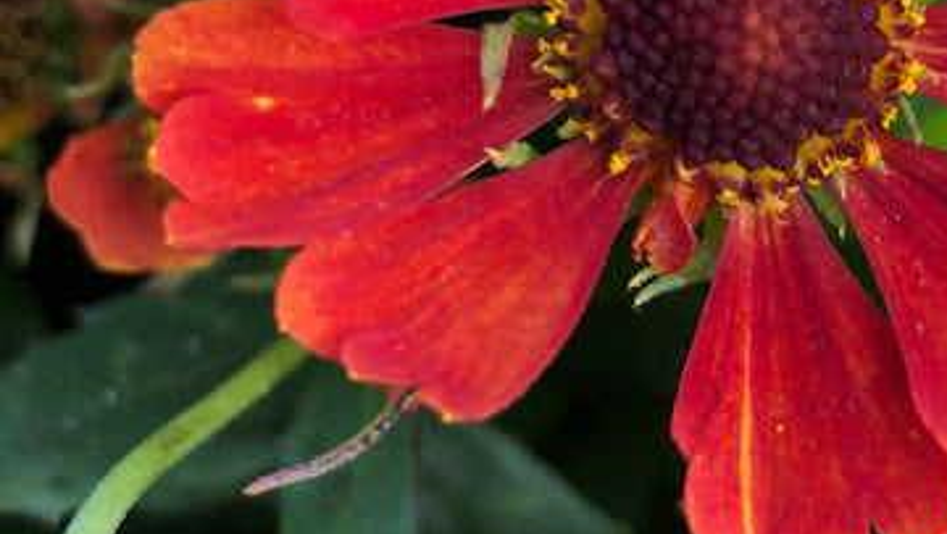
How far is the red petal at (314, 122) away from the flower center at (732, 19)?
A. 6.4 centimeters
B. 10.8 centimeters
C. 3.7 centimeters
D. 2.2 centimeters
D. 2.2 centimeters

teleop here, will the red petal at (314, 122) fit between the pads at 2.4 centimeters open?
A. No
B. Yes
B. Yes

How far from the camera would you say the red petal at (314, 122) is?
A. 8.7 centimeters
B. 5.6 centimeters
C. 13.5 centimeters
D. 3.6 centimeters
C. 13.5 centimeters

